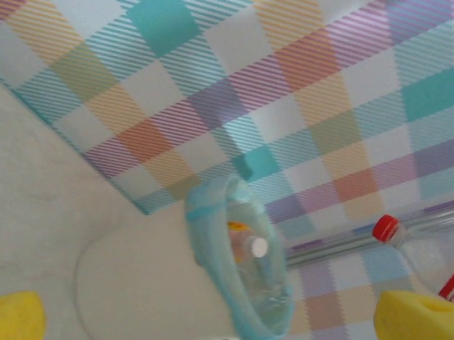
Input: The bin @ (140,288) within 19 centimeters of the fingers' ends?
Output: No
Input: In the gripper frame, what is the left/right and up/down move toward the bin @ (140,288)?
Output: Left by 9.6 centimeters and down by 27.4 centimeters
